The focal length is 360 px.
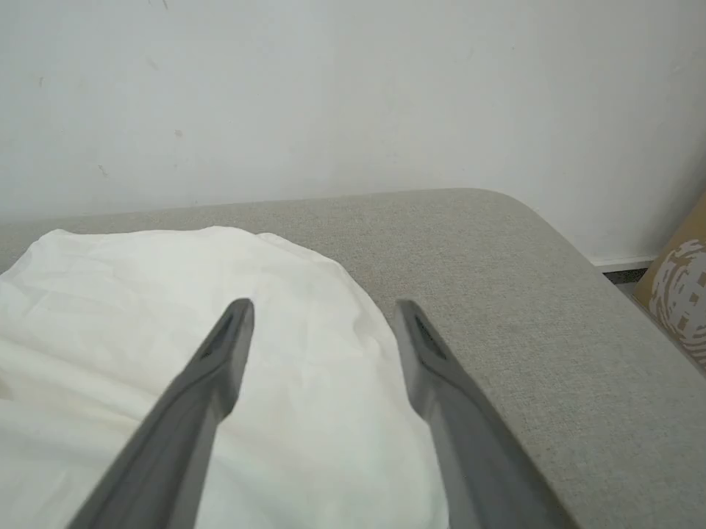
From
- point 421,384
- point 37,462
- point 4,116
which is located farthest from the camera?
point 4,116

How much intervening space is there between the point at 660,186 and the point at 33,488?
38.15 inches

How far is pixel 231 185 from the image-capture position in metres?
0.56

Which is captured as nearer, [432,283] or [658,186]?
[432,283]

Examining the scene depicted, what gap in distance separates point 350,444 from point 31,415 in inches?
7.43

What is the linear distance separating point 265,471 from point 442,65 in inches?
20.35

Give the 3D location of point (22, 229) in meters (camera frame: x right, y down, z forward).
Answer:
(-0.375, -0.040, 0.374)

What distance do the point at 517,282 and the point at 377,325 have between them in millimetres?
158

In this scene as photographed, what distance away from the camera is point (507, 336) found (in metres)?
0.28

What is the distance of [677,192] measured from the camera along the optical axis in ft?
2.40

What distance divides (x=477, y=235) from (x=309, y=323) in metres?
0.23

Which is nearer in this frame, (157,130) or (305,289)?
(305,289)

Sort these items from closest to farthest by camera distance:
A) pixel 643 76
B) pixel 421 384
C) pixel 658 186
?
pixel 421 384 < pixel 643 76 < pixel 658 186

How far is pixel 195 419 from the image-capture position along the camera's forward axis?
0.07m

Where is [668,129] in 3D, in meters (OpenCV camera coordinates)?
(0.534, -0.229, 0.630)

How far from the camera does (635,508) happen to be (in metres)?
0.20

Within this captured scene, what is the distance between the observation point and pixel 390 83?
50.0 cm

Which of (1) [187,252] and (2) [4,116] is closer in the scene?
(1) [187,252]

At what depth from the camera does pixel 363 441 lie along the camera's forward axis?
19.3 centimetres

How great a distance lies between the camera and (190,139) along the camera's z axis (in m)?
0.50

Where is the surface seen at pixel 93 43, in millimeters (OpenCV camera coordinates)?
(-314, -268, 403)

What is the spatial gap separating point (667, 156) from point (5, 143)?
1069 millimetres

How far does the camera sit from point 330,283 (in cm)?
26.7
